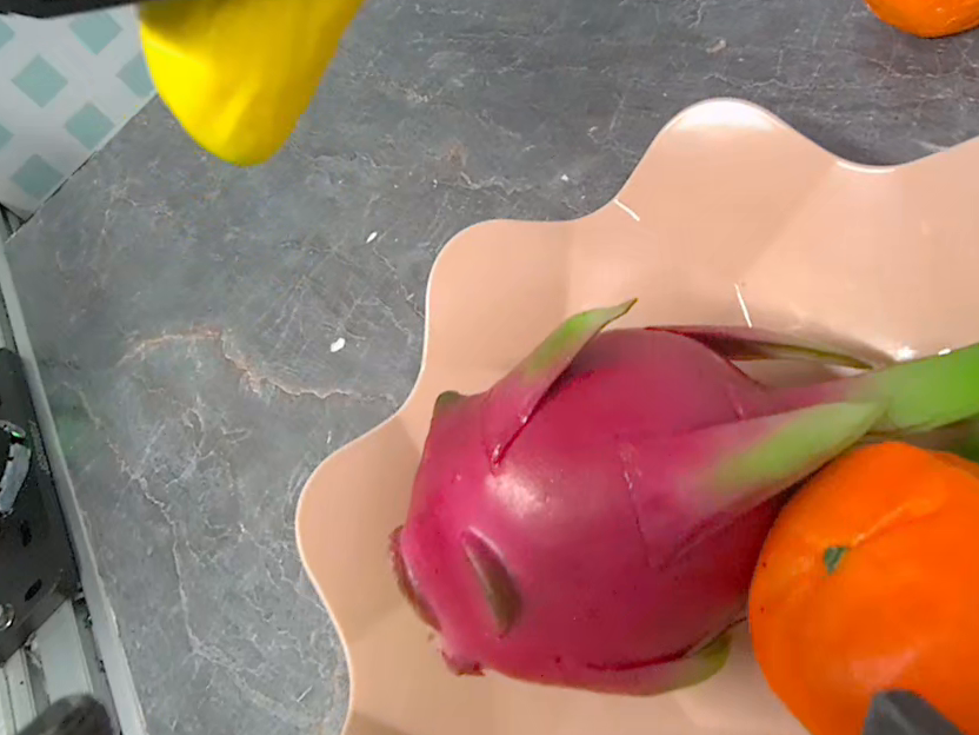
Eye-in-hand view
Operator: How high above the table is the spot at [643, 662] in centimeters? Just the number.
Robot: 6.4
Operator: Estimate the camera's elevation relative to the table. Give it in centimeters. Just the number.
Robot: 26.1
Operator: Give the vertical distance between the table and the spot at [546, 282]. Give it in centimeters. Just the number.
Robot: 5.2
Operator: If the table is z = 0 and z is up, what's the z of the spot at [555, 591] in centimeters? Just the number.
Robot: 9.0
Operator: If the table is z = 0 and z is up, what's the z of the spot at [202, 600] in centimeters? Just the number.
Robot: 0.0
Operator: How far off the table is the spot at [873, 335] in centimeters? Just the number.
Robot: 2.8
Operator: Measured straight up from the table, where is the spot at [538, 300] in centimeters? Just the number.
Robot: 5.0
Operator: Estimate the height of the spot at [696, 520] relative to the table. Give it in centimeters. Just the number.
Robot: 8.5
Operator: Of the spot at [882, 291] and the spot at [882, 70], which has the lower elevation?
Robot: spot at [882, 70]
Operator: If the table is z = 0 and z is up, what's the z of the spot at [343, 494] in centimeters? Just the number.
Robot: 5.9
